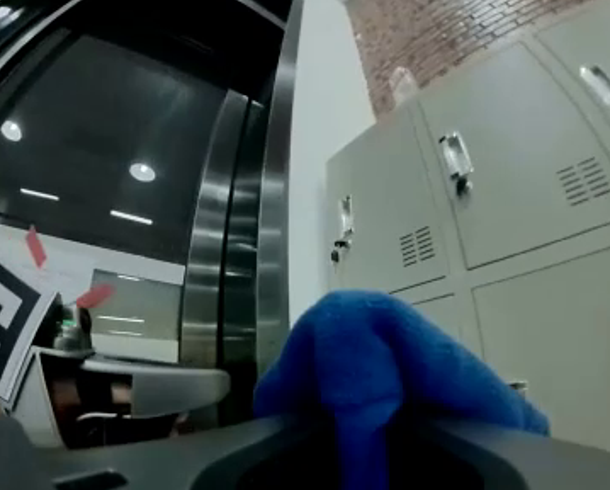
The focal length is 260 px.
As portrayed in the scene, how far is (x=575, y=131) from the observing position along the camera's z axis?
0.782 feet

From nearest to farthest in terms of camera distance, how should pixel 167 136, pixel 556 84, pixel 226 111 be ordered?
pixel 556 84 < pixel 167 136 < pixel 226 111

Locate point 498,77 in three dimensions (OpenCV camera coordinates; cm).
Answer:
(34.4, -33.7, 36.2)

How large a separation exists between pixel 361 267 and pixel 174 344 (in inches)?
18.28

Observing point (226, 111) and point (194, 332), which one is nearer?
point (194, 332)

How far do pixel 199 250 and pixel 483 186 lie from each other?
66.4 cm

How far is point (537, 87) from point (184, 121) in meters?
0.936

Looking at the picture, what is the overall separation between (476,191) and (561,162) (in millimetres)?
141

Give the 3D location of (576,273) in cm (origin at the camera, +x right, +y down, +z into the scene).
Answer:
(33.6, 2.5, 20.9)

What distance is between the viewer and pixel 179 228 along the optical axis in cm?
68.0

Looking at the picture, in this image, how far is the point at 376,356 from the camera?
8.1cm

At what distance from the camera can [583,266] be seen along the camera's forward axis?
0.668 feet

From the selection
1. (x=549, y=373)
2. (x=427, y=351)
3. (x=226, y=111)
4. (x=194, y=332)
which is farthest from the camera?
(x=226, y=111)

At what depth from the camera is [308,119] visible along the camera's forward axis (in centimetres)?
85.4

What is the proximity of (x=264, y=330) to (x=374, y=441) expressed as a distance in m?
0.425

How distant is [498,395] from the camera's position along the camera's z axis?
0.064 meters

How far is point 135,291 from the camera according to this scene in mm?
562

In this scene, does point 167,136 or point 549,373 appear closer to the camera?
point 549,373

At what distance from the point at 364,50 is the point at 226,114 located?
1.317 meters

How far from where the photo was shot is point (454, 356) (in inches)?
2.93

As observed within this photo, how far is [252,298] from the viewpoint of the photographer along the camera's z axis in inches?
20.01

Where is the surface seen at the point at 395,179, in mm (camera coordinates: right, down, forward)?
(185, -142, 515)

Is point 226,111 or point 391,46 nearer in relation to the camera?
point 226,111
